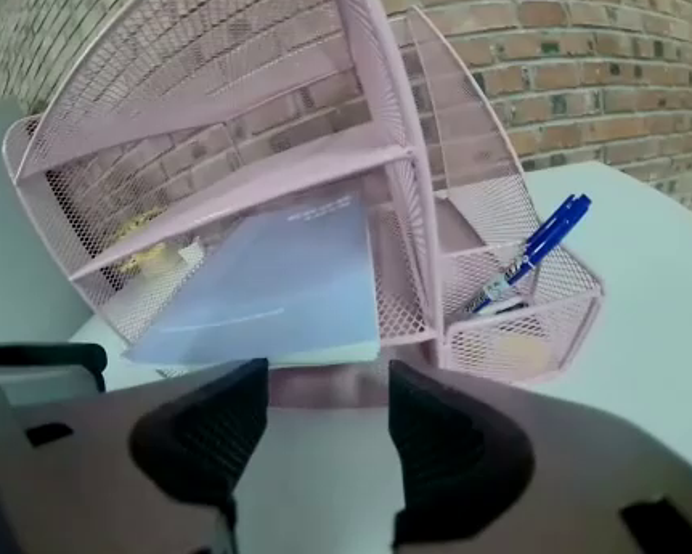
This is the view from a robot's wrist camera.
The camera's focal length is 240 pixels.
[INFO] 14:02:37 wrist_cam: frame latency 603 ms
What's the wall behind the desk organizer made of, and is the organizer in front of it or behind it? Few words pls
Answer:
Brick; organizer is in front
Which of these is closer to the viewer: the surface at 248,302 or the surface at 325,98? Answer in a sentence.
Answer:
When the surface at 248,302 and the surface at 325,98 are compared by distance to the camera, the closer is the surface at 248,302.
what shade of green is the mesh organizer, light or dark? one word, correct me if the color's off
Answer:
Pink
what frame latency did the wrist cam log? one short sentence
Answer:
The wrist cam logged a frame latency of 603 ms.
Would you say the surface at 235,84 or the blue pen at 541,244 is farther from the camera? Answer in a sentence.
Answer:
Checking the surface at 235,84 against the blue pen at 541,244, the farther from the camera turns out to be the surface at 235,84.
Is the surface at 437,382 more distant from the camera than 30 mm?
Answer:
Yes.
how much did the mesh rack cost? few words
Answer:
Can't tell from the photo
